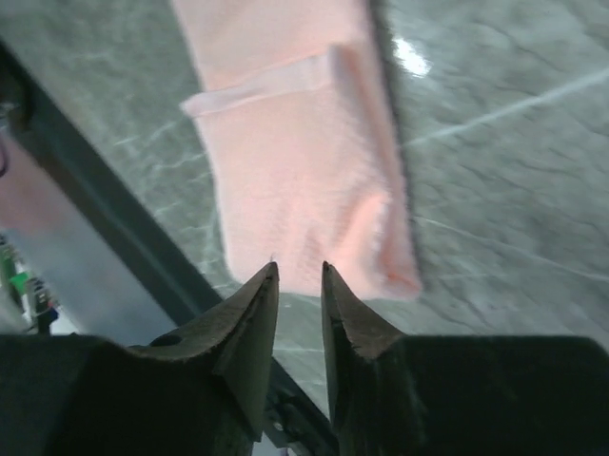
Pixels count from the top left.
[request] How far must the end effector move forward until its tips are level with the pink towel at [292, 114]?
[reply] Approximately 9.5 cm.
